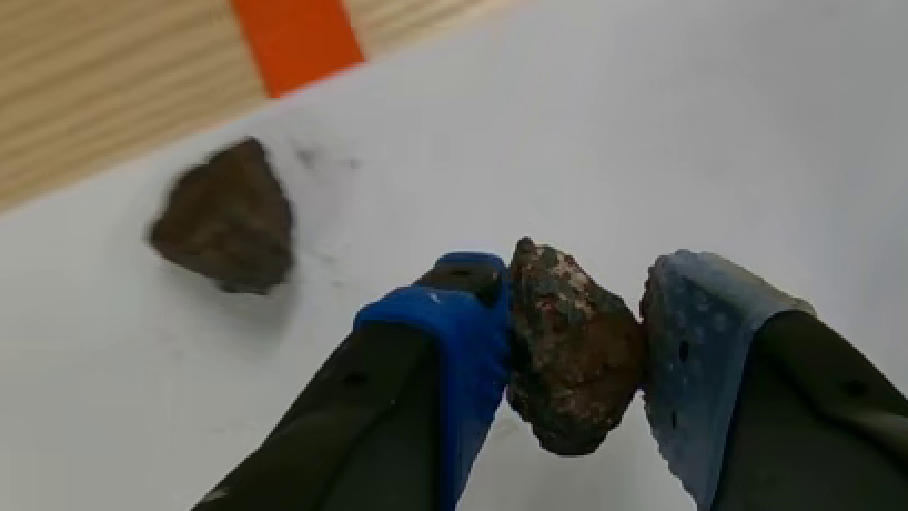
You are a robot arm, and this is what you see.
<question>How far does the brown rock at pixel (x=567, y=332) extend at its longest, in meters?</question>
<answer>0.032</answer>
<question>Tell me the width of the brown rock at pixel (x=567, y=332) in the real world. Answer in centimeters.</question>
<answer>2.2</answer>
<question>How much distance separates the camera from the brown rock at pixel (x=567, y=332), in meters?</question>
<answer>0.140</answer>
